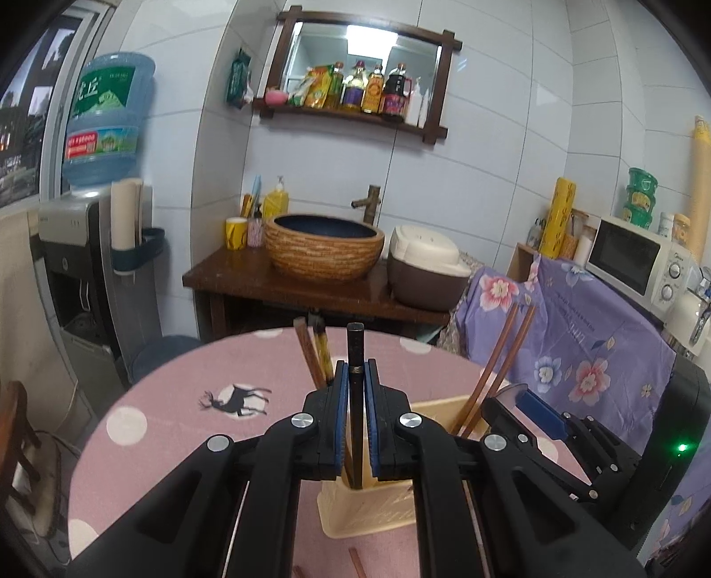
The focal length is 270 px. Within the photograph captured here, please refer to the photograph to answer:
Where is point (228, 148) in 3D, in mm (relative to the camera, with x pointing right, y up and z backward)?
(-447, 526, -776)

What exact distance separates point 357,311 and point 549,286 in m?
0.789

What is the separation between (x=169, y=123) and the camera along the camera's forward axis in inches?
20.86

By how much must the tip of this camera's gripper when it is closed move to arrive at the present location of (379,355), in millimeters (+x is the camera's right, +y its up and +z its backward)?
(45, -76, -390)

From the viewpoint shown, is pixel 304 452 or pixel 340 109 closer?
pixel 304 452

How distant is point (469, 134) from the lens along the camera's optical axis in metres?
0.931

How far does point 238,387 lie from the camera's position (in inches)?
14.81

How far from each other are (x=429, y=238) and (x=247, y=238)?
0.655m

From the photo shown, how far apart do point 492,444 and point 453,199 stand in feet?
3.815

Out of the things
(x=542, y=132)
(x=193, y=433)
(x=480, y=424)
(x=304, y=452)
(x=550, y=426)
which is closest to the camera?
(x=304, y=452)

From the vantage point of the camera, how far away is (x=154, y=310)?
764mm

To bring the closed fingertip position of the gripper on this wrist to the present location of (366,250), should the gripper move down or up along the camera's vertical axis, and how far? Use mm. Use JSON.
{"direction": "up", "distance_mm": 167}

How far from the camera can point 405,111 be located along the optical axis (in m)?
0.818

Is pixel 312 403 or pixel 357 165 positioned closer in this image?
pixel 312 403

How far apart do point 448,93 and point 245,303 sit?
45.57 inches

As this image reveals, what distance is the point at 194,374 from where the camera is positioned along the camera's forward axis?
374 millimetres

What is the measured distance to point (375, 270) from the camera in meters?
0.951

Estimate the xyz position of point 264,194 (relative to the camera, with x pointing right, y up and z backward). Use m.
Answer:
(-0.378, 0.425, -1.021)

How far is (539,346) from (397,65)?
121.8 centimetres

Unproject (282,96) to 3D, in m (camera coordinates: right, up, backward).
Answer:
(-0.270, 0.742, -0.776)

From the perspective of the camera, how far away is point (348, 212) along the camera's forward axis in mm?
1074

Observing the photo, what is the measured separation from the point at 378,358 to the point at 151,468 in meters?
0.430

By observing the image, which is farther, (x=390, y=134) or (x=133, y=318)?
(x=390, y=134)

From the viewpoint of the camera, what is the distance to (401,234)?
28.57 inches

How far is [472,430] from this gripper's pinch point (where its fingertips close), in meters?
0.152

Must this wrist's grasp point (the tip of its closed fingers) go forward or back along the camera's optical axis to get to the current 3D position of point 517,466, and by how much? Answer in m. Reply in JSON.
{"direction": "back", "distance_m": 0.080}

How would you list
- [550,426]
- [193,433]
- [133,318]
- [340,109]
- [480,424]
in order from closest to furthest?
[550,426]
[480,424]
[193,433]
[133,318]
[340,109]
